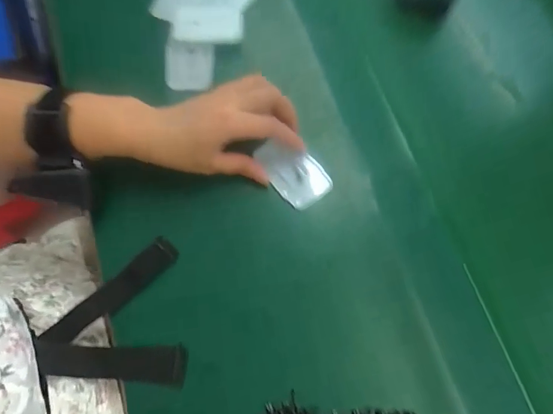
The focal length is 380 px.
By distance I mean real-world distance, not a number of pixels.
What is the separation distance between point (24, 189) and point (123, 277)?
0.111 m

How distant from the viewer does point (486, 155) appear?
64.7 centimetres

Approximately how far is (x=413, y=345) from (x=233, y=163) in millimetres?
390

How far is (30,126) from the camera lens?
303 mm

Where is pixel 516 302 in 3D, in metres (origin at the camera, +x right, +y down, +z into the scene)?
(0.430, 0.171, 0.689)

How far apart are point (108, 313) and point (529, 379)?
702 millimetres

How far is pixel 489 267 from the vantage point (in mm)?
705

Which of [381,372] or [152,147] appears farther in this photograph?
[381,372]

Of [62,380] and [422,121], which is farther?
[422,121]

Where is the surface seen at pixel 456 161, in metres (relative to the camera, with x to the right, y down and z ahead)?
(0.309, -0.078, 0.660)

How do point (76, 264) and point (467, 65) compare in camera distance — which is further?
point (467, 65)

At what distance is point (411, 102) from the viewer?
589mm

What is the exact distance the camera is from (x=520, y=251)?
687 mm

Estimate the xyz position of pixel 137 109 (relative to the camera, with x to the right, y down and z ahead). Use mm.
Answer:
(-110, -78, 305)

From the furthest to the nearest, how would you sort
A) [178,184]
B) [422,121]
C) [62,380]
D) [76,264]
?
[422,121] > [76,264] > [178,184] > [62,380]

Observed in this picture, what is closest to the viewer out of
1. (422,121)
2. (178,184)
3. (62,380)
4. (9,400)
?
(9,400)

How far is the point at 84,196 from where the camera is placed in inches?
12.65

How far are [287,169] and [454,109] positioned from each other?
15.14 inches

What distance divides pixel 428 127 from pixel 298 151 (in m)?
0.369

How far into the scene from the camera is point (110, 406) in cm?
30.4

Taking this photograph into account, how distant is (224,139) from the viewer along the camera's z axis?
0.318 metres

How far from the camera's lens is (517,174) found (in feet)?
2.141

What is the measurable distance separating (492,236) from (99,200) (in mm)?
658
